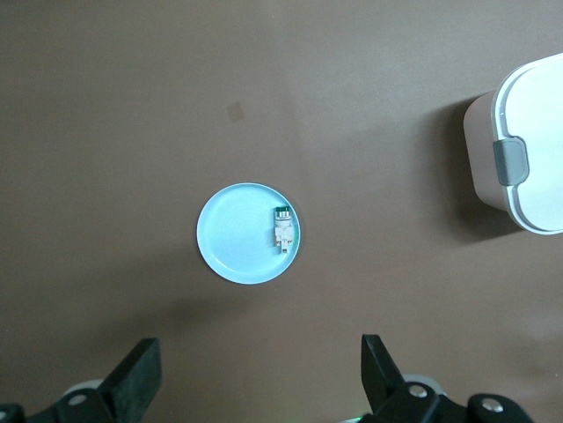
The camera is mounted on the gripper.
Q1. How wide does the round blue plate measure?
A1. Approximately 7.3 in

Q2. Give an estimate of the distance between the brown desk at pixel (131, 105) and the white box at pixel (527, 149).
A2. Approximately 24.2 in

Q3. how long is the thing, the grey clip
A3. Approximately 2.6 in

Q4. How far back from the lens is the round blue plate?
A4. Approximately 24.6 in

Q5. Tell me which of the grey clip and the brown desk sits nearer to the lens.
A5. The grey clip

